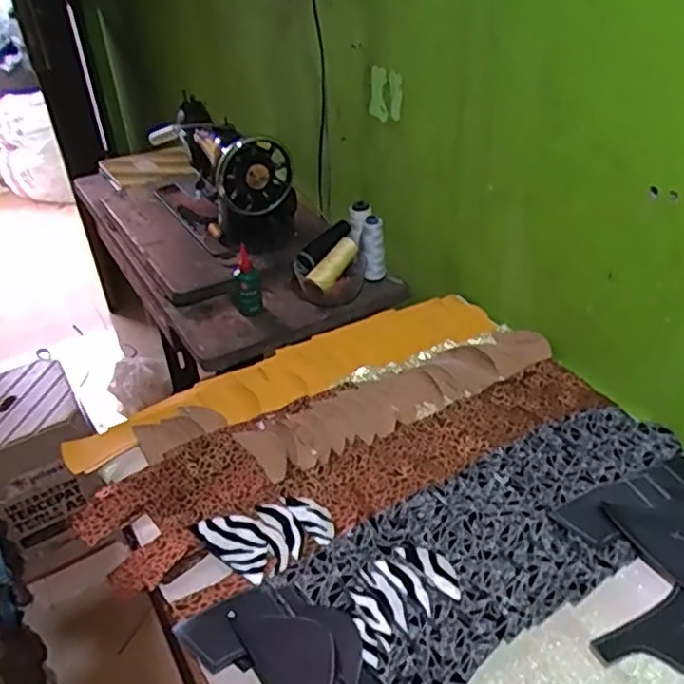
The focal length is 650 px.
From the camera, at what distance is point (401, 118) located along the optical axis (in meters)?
1.104

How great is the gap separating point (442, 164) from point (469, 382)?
0.381 metres

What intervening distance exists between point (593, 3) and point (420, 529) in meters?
0.607

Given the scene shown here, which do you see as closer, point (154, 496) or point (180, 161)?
point (154, 496)

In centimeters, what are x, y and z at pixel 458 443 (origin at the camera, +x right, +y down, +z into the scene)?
(14.7, 12.8, 81.9)

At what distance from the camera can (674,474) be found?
2.418 ft

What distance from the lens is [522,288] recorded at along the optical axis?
0.986 m

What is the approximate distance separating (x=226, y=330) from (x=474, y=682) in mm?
656

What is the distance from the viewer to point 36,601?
1.543m

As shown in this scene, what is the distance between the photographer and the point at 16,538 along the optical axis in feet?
4.826

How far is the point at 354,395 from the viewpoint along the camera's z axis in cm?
89.6

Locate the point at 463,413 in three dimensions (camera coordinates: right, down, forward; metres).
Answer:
(0.160, 0.095, 0.856)

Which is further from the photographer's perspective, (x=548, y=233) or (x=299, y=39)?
(x=299, y=39)

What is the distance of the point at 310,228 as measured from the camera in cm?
143.9

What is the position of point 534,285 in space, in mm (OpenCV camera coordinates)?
(284, -83, 957)

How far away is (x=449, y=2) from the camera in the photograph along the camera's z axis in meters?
0.935

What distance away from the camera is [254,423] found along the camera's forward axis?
0.856m

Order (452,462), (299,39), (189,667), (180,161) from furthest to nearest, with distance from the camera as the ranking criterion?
(180,161) → (299,39) → (452,462) → (189,667)

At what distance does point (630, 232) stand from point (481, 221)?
28.3cm

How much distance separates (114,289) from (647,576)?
237.3 centimetres

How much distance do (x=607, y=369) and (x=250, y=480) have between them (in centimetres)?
49.4

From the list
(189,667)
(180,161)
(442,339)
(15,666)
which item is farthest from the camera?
(180,161)

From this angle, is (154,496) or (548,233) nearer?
(154,496)
